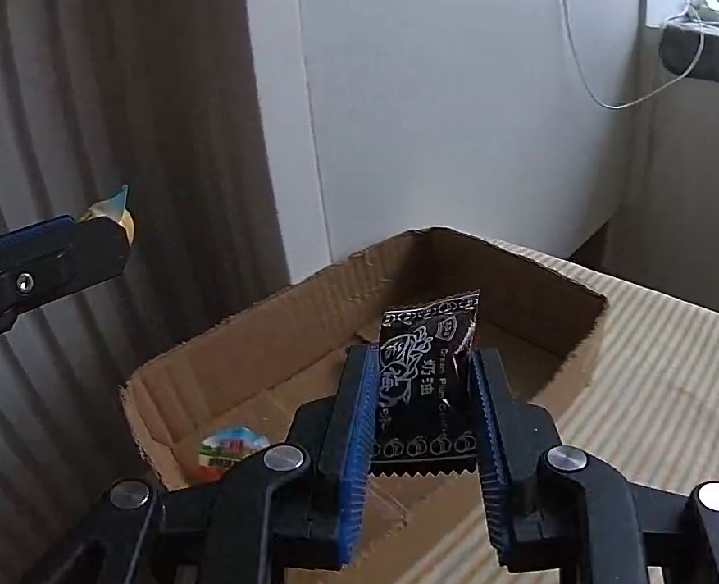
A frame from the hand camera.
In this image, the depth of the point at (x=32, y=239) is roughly 0.111 meters.
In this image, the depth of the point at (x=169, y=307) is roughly 0.433 meters.
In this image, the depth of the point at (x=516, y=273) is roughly 0.333 meters.
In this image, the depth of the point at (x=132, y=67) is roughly 0.326 meters.
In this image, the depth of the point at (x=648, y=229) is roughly 0.750 meters.
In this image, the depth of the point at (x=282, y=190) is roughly 0.299 meters.
